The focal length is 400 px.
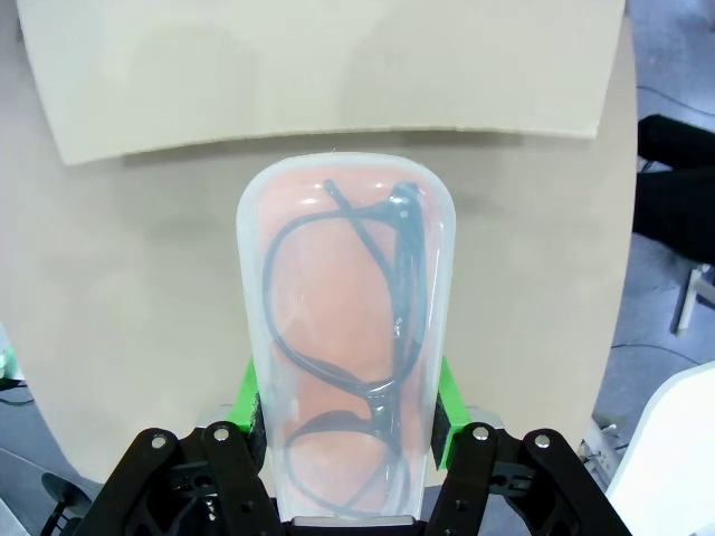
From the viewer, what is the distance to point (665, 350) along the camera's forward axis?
1.41 metres

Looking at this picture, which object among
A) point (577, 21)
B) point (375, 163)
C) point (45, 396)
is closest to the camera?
point (375, 163)

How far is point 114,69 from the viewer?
0.17m

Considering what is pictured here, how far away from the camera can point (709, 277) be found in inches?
46.75

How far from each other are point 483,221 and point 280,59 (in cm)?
17.9

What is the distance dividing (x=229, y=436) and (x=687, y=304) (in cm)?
180.5

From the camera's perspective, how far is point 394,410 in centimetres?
12.0

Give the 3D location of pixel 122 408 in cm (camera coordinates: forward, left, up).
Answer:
(33.5, 22.9, -12.8)

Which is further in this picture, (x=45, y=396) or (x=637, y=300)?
(x=637, y=300)

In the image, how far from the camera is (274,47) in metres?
0.17

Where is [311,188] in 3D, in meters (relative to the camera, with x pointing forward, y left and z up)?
(0.103, 0.012, 0.023)

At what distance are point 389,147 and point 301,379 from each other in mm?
189

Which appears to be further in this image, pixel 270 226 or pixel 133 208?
pixel 133 208

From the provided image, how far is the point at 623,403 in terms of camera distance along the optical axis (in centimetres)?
150.1

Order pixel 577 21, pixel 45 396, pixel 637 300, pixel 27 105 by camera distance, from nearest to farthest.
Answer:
1. pixel 577 21
2. pixel 27 105
3. pixel 45 396
4. pixel 637 300

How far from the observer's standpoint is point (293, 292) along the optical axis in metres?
0.11

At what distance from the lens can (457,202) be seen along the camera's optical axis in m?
0.28

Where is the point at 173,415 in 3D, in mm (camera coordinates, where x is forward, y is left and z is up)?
(339, 173, -131)

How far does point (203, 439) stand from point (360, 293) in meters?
0.06

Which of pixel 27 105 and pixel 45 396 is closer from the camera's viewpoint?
pixel 27 105

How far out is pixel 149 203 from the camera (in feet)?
0.87

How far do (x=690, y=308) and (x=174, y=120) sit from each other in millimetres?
1839

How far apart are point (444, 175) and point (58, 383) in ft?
1.34
